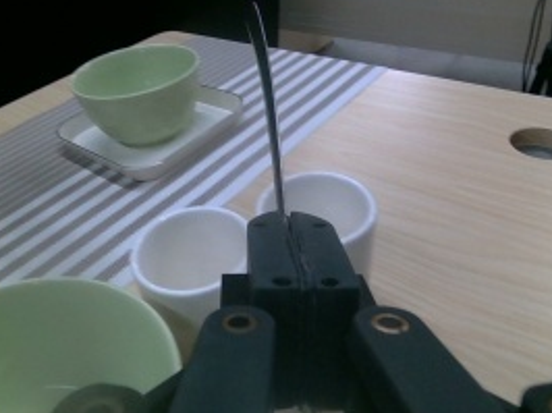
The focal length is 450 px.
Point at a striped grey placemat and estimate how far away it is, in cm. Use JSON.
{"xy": [52, 212], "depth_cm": 37.7}
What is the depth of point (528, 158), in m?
0.358
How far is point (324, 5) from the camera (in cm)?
167.1
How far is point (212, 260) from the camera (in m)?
0.262
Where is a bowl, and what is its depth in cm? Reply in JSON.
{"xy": [119, 77], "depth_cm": 46.4}
